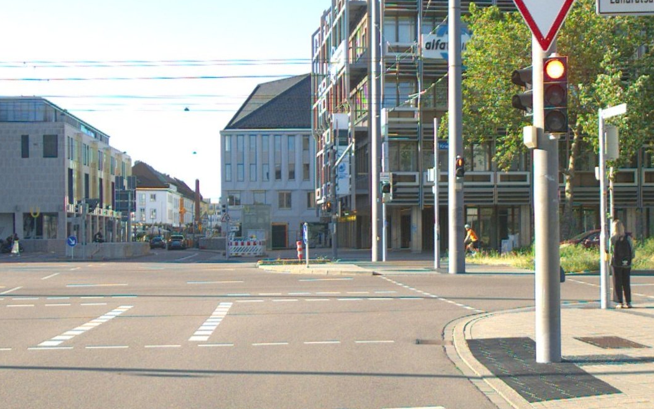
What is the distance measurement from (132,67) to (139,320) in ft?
62.8

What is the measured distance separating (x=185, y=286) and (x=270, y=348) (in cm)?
1272

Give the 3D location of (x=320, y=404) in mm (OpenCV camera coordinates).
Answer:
(-56, 1651, 8684)

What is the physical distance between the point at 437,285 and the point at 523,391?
15292 millimetres

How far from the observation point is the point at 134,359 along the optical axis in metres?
11.5

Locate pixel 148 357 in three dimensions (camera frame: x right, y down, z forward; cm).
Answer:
(-206, 169, 1161)

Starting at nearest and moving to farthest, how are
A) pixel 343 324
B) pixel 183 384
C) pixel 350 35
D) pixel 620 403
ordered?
1. pixel 620 403
2. pixel 183 384
3. pixel 343 324
4. pixel 350 35

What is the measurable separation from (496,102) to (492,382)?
176 ft

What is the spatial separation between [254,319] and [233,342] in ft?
10.4

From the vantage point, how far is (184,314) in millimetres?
17635

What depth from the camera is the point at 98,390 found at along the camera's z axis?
9280 millimetres

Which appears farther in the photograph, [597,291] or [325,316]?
[597,291]

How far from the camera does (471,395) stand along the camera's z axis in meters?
9.09

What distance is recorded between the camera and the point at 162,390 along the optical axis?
9.31 metres

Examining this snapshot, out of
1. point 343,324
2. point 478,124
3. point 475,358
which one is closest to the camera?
point 475,358

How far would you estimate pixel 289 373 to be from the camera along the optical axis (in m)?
10.5

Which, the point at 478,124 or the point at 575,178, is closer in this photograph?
the point at 478,124

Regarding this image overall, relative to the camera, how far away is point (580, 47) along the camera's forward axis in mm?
56183

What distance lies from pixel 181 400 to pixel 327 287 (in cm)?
1566

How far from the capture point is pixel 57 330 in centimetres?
1476

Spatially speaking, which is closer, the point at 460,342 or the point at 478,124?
the point at 460,342

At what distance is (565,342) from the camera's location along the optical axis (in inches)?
509

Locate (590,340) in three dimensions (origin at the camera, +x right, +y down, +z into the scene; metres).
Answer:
(3.46, 1.71, 13.14)
